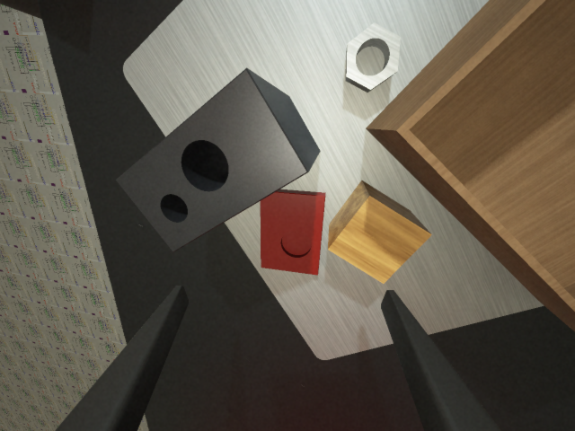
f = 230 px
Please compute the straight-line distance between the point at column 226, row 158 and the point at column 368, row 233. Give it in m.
0.08 metres
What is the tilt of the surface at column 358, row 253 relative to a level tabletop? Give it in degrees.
0°
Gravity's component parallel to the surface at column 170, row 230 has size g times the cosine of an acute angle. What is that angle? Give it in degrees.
90°
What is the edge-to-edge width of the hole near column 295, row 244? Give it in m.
0.02 metres
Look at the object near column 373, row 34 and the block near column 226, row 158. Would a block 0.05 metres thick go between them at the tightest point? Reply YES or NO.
NO
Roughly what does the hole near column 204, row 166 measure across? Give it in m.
0.02 metres
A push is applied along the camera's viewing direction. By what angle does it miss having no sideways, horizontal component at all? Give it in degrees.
23°
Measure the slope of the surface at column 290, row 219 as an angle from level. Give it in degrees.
0°
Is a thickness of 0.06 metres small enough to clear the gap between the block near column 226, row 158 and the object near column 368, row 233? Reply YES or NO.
NO
